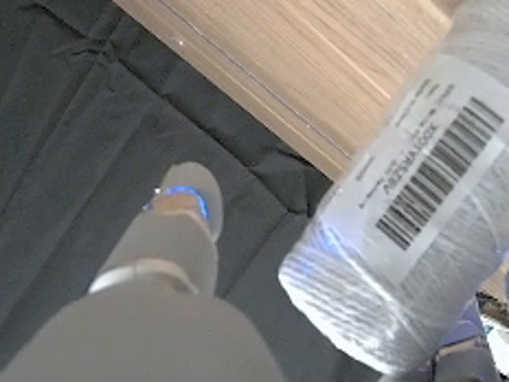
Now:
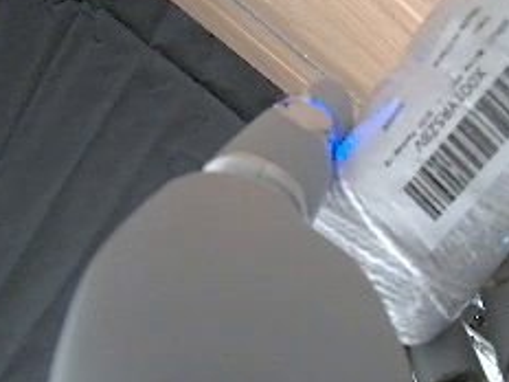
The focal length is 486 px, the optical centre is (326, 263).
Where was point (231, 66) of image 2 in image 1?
[234, 115]
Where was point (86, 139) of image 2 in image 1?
[94, 180]
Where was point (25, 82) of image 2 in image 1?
[40, 126]
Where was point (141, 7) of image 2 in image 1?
[151, 60]
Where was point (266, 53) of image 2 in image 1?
[263, 106]
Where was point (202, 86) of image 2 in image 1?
[206, 133]
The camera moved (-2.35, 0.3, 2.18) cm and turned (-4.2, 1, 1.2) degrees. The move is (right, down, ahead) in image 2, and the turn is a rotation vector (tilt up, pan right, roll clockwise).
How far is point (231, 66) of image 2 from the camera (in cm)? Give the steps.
Same point in image 1: (234, 115)
Lens distortion: small, but non-square pixels can throw off triangulation
Depth: about 78.8 cm
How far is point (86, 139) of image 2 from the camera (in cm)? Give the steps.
Same point in image 1: (94, 180)
Lens distortion: small, but non-square pixels can throw off triangulation
Depth: about 80.6 cm
